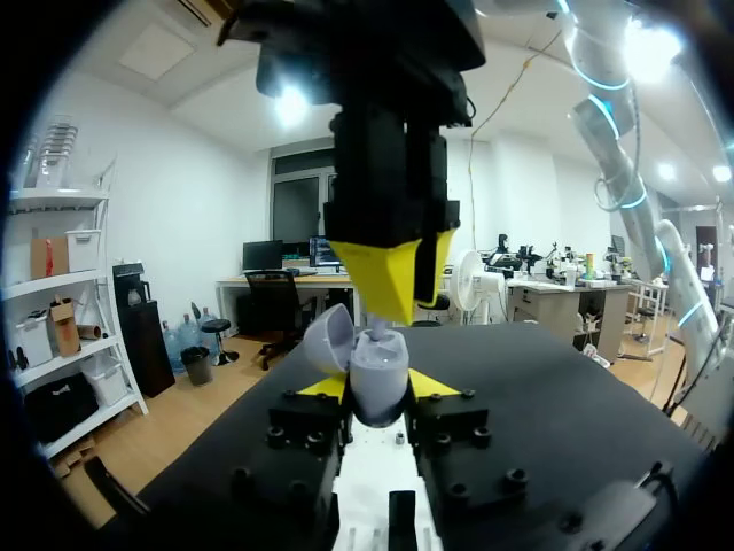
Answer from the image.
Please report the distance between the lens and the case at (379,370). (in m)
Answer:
0.088 m
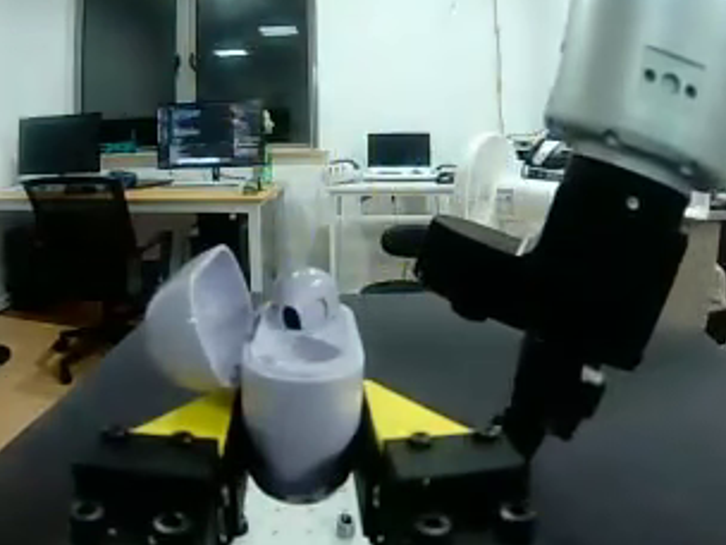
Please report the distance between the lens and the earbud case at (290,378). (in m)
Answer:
0.095 m
